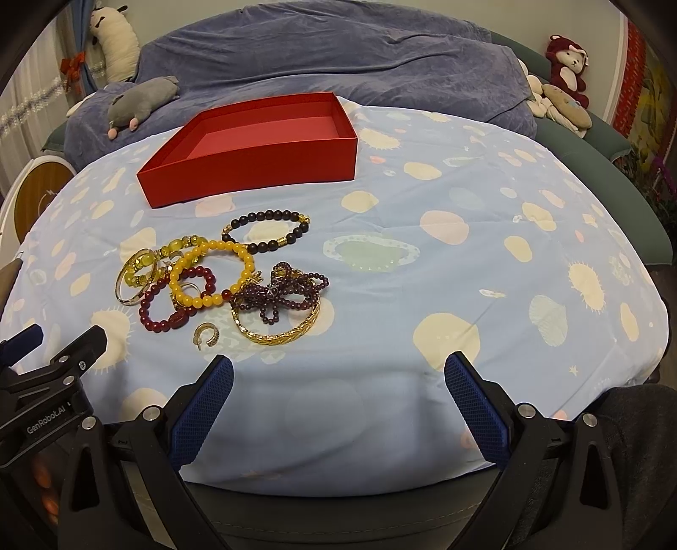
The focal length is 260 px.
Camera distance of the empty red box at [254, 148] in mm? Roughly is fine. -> 209 mm
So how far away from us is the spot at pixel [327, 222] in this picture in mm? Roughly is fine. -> 218 mm
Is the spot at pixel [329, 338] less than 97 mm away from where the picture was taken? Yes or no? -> no
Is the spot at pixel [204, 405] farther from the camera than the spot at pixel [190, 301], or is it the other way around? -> the spot at pixel [190, 301]
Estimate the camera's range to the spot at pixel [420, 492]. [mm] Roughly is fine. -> 105 mm
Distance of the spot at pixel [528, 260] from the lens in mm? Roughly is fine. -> 199 mm
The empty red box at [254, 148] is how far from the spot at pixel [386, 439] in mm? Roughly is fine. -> 248 mm
